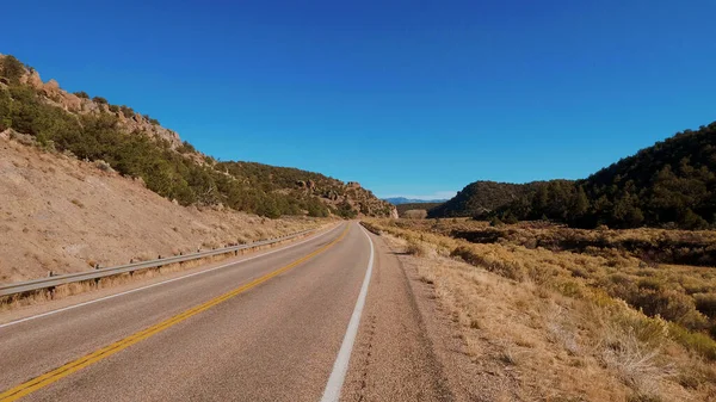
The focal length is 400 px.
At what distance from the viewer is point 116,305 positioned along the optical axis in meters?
9.23

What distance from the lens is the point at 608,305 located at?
449 inches

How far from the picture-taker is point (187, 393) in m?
4.55

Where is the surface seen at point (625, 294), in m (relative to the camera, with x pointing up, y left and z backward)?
(-3.75, -10.80, -16.25)

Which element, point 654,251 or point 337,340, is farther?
point 654,251

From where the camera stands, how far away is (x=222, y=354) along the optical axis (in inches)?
231

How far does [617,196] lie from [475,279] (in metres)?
71.4

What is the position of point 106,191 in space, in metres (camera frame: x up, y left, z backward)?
(0.58, 15.18, -24.36)

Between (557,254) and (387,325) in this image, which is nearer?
(387,325)

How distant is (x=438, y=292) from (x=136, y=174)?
28.3m

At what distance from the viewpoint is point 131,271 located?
14250 millimetres

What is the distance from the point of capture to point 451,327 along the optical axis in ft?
26.1

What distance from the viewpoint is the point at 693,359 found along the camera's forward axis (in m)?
7.59

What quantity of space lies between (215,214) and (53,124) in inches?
578

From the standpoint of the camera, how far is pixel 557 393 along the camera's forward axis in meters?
4.87

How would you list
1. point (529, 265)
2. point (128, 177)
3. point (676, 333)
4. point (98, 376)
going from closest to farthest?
1. point (98, 376)
2. point (676, 333)
3. point (529, 265)
4. point (128, 177)

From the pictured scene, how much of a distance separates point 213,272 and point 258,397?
38.9 feet

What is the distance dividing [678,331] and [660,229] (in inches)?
1718

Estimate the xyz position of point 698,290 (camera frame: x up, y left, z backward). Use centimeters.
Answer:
(-370, -1409, -1667)

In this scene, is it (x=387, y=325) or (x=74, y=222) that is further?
(x=74, y=222)

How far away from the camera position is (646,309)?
14141 millimetres

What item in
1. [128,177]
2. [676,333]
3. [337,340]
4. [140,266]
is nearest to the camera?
[337,340]

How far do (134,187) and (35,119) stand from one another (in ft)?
23.5
